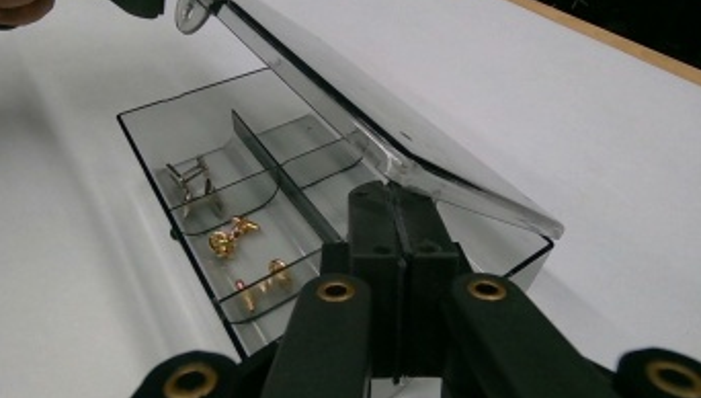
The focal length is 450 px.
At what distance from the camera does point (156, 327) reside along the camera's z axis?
0.197 meters

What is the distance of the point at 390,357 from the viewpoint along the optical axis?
0.076 m

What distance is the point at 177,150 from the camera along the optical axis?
261mm

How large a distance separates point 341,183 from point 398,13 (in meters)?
0.241

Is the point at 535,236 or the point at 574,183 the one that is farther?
the point at 574,183

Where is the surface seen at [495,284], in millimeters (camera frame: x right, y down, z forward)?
(23, 13, 71)

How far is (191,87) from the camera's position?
1.075 feet

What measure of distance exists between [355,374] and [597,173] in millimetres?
268

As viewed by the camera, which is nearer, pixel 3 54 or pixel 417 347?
pixel 417 347

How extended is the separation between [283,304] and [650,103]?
30.1 cm

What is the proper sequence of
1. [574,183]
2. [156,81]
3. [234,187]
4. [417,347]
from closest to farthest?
[417,347] → [234,187] → [574,183] → [156,81]

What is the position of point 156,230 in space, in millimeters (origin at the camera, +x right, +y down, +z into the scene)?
(-102, 17, 235)

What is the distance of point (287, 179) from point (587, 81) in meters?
0.258

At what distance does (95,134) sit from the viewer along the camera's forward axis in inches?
11.36

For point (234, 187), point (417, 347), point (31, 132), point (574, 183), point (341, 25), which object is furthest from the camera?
point (341, 25)

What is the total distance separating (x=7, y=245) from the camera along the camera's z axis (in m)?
0.226

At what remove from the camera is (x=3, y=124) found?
0.293 m

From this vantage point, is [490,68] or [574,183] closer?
[574,183]

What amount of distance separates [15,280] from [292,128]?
0.170 meters

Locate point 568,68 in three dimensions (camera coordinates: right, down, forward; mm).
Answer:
(176, -105, 355)

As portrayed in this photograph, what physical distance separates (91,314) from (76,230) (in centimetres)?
5.5

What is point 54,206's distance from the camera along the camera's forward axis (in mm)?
245

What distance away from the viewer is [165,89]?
32.6 cm
